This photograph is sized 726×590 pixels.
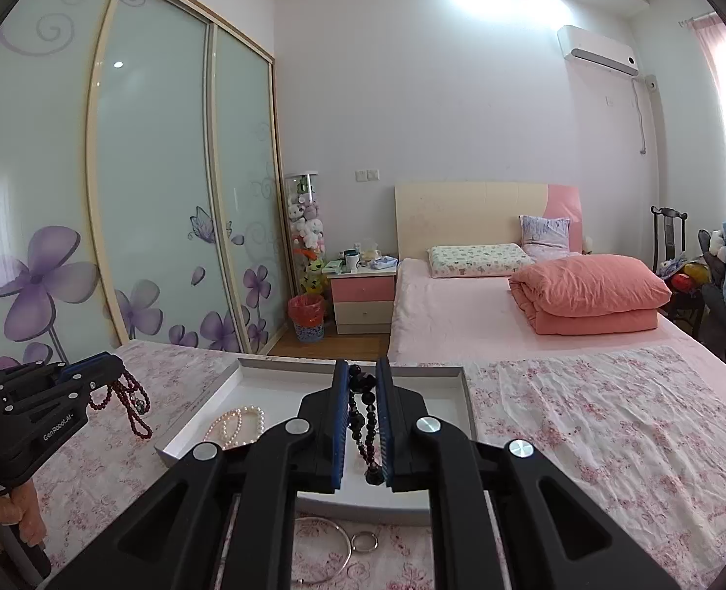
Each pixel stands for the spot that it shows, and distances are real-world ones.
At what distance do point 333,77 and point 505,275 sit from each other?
1918 millimetres

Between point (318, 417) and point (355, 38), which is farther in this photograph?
point (355, 38)

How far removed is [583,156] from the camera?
5.745ft

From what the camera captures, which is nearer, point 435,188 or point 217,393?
point 217,393

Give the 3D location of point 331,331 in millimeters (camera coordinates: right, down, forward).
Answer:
(-234, 267, 2217)

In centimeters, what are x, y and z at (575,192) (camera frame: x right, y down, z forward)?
(164.8, -78.5, 181.3)

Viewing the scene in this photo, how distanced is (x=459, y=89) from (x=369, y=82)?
681 mm

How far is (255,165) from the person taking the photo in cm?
184.1

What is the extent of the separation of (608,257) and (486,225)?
1062mm

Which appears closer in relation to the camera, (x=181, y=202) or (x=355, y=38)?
(x=181, y=202)

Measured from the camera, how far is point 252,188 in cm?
181.8

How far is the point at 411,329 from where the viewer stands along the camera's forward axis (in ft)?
3.99

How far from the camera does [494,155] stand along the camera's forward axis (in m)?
1.91

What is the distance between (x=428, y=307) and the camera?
1.40m

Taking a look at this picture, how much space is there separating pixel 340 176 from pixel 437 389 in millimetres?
2070

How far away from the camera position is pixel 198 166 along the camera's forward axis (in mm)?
1290

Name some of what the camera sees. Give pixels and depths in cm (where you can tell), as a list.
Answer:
- black bead string (365, 424)
- orange quilt (593, 292): 90.4 cm
- thin silver bangle (324, 551)
- small silver ring (364, 542)

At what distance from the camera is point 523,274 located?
126.4 cm
